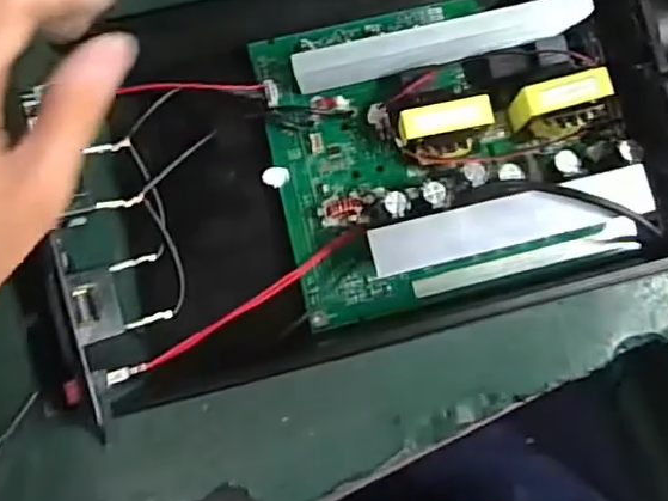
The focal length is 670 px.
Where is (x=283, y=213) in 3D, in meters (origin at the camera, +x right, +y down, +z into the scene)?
(-0.026, -0.023, 0.373)

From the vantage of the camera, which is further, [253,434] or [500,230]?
[253,434]

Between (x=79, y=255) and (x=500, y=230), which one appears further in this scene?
(x=79, y=255)

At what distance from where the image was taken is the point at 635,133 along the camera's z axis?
351mm

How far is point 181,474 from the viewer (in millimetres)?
391

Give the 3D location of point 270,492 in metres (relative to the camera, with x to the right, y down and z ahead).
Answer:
(-0.032, 0.127, 0.391)

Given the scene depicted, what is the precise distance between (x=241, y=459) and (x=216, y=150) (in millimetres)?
171

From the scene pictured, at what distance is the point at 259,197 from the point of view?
0.39 metres

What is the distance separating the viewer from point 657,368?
1.11 m

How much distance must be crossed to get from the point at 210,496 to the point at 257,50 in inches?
9.65

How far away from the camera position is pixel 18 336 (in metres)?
0.39

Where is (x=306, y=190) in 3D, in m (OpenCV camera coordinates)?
(-0.014, -0.035, 0.373)

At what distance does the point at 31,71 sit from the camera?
9.08 inches

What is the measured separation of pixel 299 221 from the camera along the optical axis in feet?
1.22

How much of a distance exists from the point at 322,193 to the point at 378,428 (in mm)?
134

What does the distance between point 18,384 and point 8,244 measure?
7.33 inches

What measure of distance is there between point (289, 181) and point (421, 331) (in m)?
0.11

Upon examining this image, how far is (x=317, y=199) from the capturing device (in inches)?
14.65

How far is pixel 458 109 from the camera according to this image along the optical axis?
0.32 meters

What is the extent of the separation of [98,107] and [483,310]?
0.21 m
